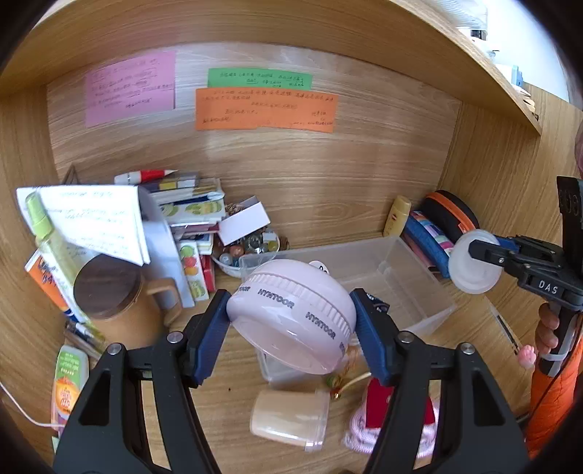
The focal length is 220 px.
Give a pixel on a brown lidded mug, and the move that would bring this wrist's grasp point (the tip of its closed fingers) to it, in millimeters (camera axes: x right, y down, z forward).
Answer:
(113,306), offset (-164, 30, 20)

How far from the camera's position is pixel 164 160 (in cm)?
27.8

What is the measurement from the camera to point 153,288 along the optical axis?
0.20 m

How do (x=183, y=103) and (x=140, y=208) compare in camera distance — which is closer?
(x=140, y=208)

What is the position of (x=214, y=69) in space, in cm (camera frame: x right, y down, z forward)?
(-10.2, -21.9, 22.2)

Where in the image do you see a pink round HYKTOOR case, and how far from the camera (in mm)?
[292, 317], 79 mm

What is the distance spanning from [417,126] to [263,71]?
0.31 m

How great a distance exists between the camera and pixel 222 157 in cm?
30.6

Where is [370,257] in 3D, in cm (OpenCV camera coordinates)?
(13.3, 3.5, 36.1)

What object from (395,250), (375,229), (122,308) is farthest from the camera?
(375,229)

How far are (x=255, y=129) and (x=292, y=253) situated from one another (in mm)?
185

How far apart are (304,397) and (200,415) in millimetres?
124

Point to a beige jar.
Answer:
[292,416]

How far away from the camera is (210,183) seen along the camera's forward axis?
29.3 cm

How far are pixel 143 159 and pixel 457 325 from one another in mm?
579

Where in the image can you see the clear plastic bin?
(408,288)

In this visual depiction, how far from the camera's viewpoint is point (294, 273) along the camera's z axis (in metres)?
0.09

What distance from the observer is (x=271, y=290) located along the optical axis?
86 millimetres

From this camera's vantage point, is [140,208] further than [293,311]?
Yes

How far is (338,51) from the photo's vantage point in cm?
23.5

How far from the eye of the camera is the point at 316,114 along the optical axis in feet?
1.00
